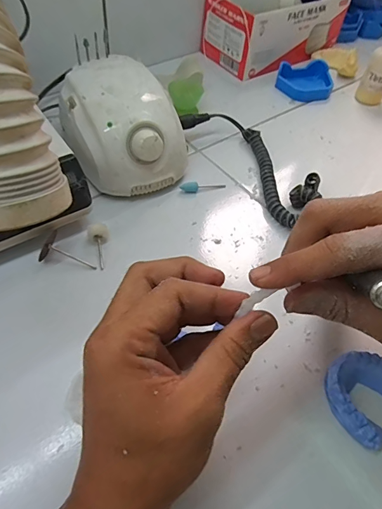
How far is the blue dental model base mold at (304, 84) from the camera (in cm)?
54.6
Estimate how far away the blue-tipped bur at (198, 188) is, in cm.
40.6
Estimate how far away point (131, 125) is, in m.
0.356
